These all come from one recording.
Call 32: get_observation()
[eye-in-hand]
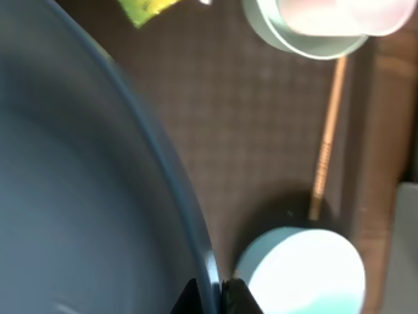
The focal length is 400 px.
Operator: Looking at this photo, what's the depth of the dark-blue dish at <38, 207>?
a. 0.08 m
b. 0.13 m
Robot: b. 0.13 m
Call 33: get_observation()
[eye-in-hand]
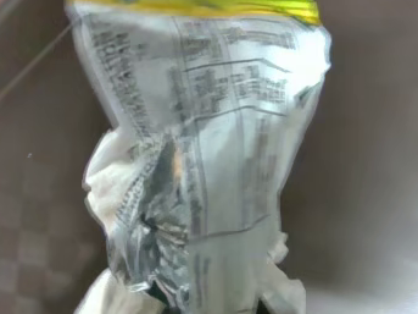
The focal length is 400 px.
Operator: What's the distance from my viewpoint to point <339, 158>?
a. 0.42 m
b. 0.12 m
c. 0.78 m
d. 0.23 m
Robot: b. 0.12 m
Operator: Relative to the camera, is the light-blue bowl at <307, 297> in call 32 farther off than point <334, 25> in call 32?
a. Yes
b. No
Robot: a. Yes
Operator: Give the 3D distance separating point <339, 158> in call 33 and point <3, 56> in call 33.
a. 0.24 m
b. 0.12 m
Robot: b. 0.12 m
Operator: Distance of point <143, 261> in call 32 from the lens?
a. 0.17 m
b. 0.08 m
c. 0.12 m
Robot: c. 0.12 m
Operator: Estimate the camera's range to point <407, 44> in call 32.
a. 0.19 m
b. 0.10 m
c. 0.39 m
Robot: c. 0.39 m
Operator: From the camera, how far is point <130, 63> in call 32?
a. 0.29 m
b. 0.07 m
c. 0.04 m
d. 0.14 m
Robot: a. 0.29 m
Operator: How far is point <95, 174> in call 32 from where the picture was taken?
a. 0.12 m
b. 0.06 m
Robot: a. 0.12 m
